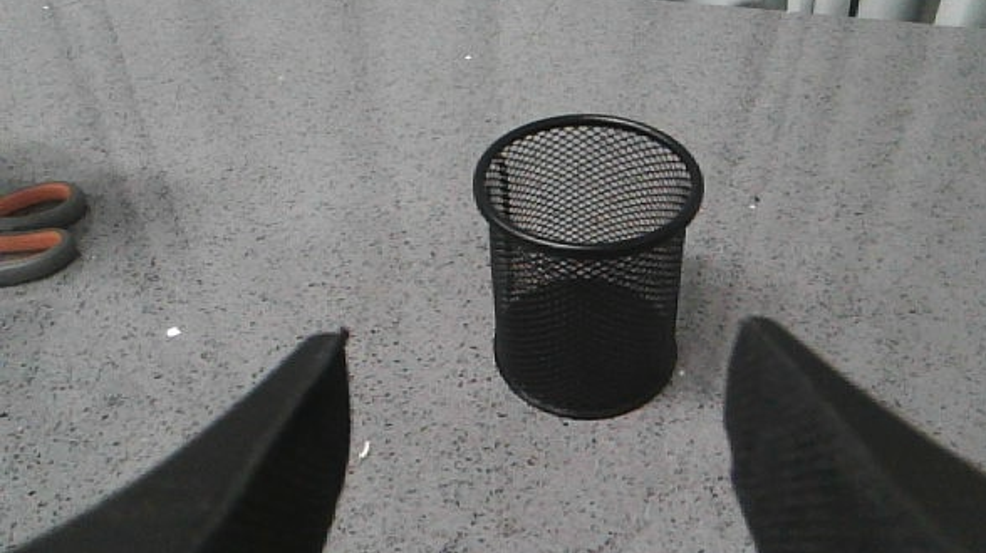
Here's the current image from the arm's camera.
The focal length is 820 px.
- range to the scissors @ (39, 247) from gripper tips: 40.4cm
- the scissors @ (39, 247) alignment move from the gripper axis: left 25.6cm, down 12.0cm
